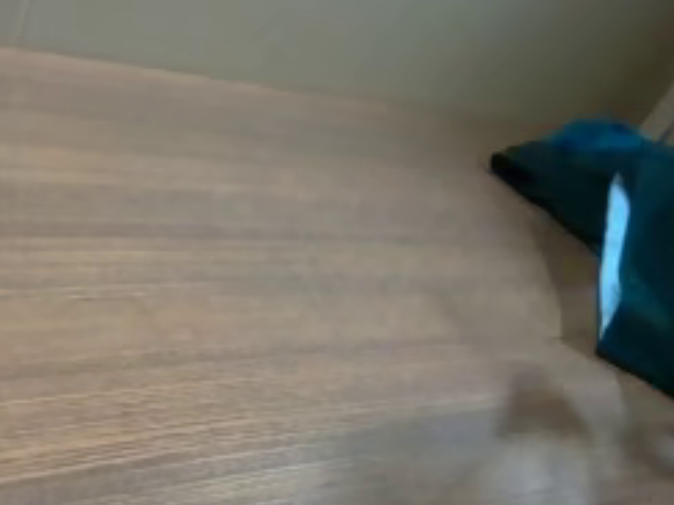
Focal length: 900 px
<question>Give the depth of pixel (412, 133) relative to the camera.
A) 158.2 cm
B) 312.3 cm
C) 80.1 cm</question>
<answer>C) 80.1 cm</answer>
<question>i need the depth for pixel (241, 415)
A) 39.4 cm
B) 75.9 cm</question>
<answer>A) 39.4 cm</answer>
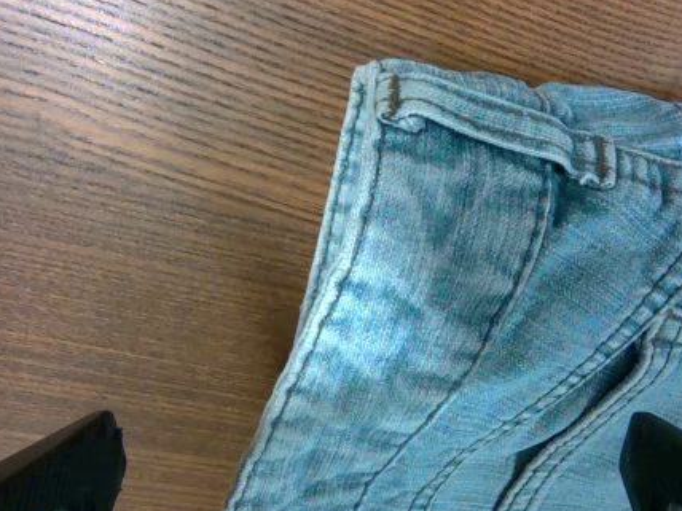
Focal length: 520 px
<question>Give the depth of pixel (123, 199) relative to the camera.
A) 6.0 cm
B) 3.8 cm
C) 9.4 cm
D) 14.9 cm</question>
<answer>D) 14.9 cm</answer>
<question>i need the depth for pixel (133, 69)
A) 3.4 cm
B) 5.4 cm
C) 13.8 cm
D) 8.6 cm</question>
<answer>C) 13.8 cm</answer>
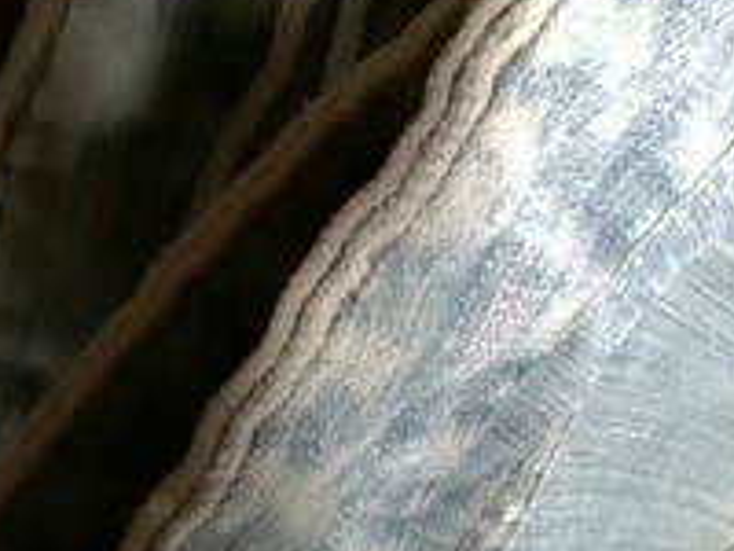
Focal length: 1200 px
<question>Give the depth of pixel (148, 126) relative to the camera.
A) 7.8 cm
B) 13.3 cm</question>
<answer>B) 13.3 cm</answer>
<question>i need the depth for pixel (12, 218)
A) 12.8 cm
B) 25.0 cm</question>
<answer>A) 12.8 cm</answer>
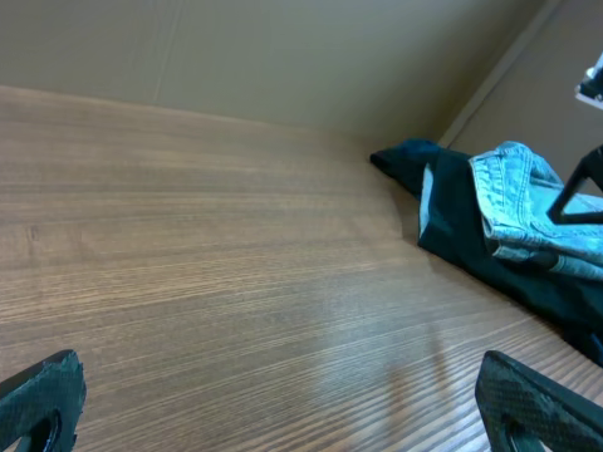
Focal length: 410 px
<question>Give the depth of pixel (82, 399) relative to the camera.
A) 15.9 cm
B) 9.5 cm</question>
<answer>B) 9.5 cm</answer>
<question>i need the depth for pixel (153, 320)
A) 49.6 cm
B) 80.6 cm
C) 30.5 cm</question>
<answer>C) 30.5 cm</answer>
